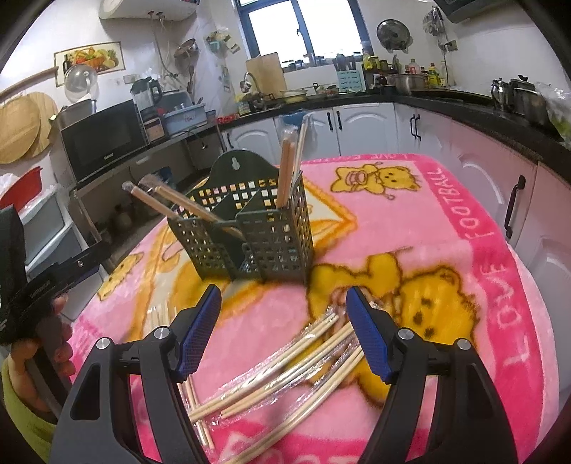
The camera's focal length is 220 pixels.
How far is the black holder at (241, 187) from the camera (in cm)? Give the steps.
True size ≈ 17.4 cm
Edges: (238, 278), (245, 150)
Size in pixels = √((245 − 238)² + (278 − 150)²) = 128 px
Distance = focal length × true size / size in pixels = 220 × 17.4 / 128 = 29.9 cm
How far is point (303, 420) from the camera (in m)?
0.133
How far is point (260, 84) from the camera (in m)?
1.631
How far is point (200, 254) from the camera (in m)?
0.295
